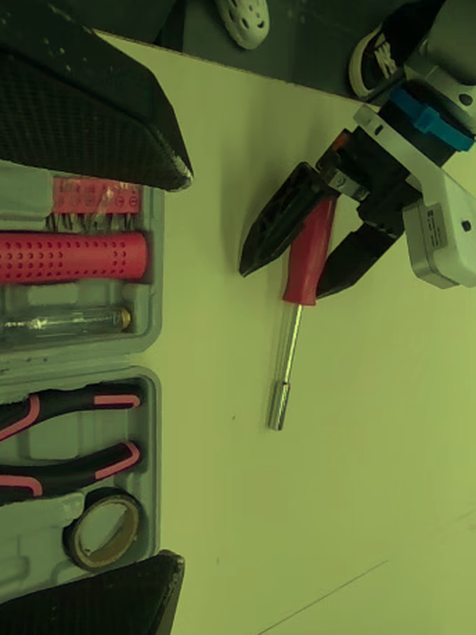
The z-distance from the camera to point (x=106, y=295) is 27.1 centimetres.
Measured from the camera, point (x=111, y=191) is 25.5 centimetres away.
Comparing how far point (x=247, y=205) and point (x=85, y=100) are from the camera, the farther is point (x=247, y=205).
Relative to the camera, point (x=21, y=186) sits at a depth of 22.8 centimetres.
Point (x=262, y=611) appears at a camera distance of 40.0 centimetres.
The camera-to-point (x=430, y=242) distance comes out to 26.7 centimetres.
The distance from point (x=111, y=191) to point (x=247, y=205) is 10.6 centimetres.
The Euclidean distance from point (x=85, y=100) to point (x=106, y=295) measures 21.4 centimetres.
